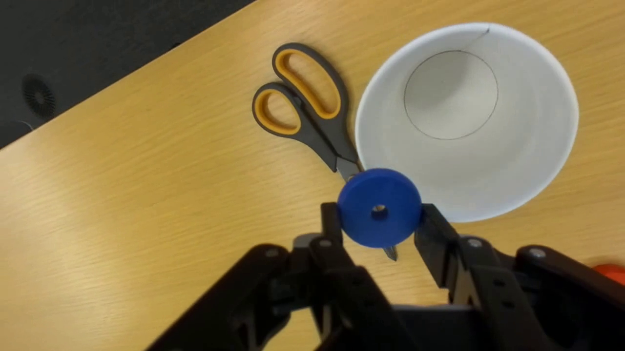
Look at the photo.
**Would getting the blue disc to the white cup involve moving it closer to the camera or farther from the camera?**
farther

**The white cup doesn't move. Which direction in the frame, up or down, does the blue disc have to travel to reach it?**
up

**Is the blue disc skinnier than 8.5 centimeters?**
yes

